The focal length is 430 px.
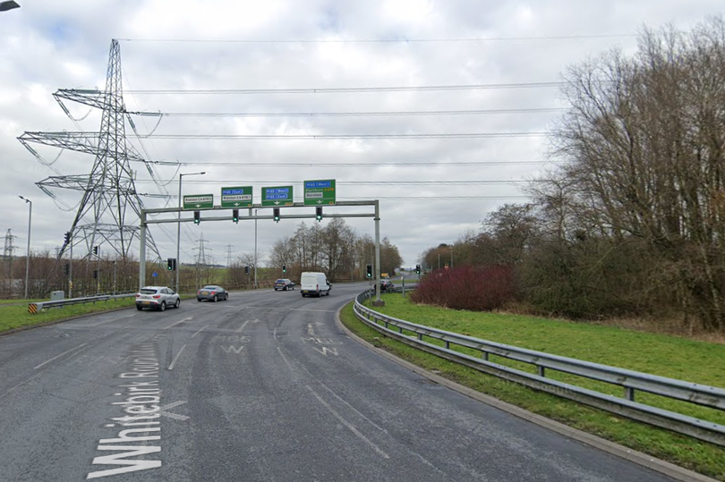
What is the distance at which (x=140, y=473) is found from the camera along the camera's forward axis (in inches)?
173

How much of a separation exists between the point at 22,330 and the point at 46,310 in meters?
6.96

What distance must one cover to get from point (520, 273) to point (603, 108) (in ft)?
37.2

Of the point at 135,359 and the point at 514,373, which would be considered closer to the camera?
the point at 514,373

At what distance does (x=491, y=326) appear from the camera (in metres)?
19.5

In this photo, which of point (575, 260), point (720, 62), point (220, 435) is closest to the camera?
point (220, 435)

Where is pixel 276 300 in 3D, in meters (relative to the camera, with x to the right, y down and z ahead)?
(-7.74, 5.29, 38.78)

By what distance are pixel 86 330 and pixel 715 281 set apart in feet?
88.4

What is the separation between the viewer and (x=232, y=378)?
9.04m

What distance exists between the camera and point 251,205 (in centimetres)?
2936

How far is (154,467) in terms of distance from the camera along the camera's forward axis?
179 inches

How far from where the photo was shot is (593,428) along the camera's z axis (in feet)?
19.7

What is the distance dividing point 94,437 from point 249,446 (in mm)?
2004

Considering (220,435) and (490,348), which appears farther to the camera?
(490,348)

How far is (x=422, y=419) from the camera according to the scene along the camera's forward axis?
644 cm

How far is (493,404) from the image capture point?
24.3 feet

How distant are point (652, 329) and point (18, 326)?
93.4 ft

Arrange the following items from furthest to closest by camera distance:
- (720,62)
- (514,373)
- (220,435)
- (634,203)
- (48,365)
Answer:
(634,203), (720,62), (48,365), (514,373), (220,435)

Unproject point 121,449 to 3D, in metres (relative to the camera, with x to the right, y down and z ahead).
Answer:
(-2.81, 2.43, 5.04)

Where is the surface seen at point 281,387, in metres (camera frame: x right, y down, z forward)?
(-1.56, 2.83, 8.34)

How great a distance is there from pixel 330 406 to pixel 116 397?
3.69 metres

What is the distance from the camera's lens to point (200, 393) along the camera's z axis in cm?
772

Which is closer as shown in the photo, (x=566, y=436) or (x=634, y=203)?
(x=566, y=436)
